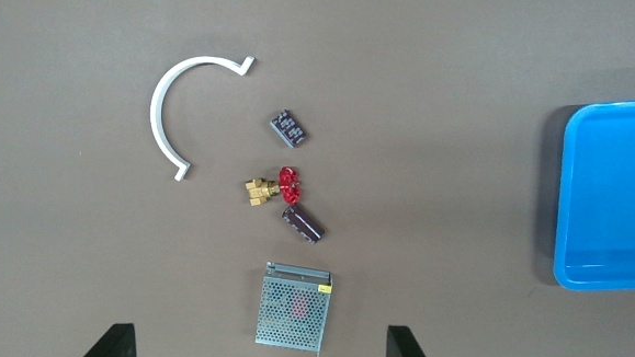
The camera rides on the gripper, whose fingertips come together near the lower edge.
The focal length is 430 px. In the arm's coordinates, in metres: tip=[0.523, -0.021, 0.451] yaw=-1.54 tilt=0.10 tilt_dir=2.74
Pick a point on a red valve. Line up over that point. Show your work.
Red valve: pixel (290, 186)
Spot straight below the gripper: (293, 176)
Gap right in the image ≈ -0.004 m
Gap up in the image ≈ -0.011 m
Image right, in the arm's axes = (cos(yaw), sin(yaw)) = (cos(-1.54), sin(-1.54)) = (0.031, -1.000)
Image up, in the arm's axes = (-sin(yaw), cos(yaw)) = (1.000, 0.031)
Move = gap right × image right + gap up × image up = -0.004 × (0.031, -1.000) + (-0.011) × (1.000, 0.031) = (-0.011, 0.004) m
Goal = tip + move = (0.523, -0.021) + (-0.011, 0.004) = (0.512, -0.017) m
Length of the move = √((-0.011)² + 0.004²) = 0.012 m
Already lined up (within 0.02 m)? 0.012 < 0.02, so yes
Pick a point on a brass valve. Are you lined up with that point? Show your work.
Brass valve: pixel (260, 189)
Spot straight below the gripper: (293, 176)
Gap right in the image ≈ -0.047 m
Gap up in the image ≈ -0.019 m
Image right, in the arm's axes = (cos(yaw), sin(yaw)) = (cos(-1.54), sin(-1.54)) = (0.031, -1.000)
Image up, in the arm's axes = (-sin(yaw), cos(yaw)) = (1.000, 0.031)
Move = gap right × image right + gap up × image up = -0.047 × (0.031, -1.000) + (-0.019) × (1.000, 0.031) = (-0.020, 0.046) m
Goal = tip + move = (0.523, -0.021) + (-0.020, 0.046) = (0.503, 0.025) m
Length of the move = √((-0.020)² + 0.046²) = 0.050 m
Lined up (within 0.02 m)? 0.050 ≥ 0.02, so no
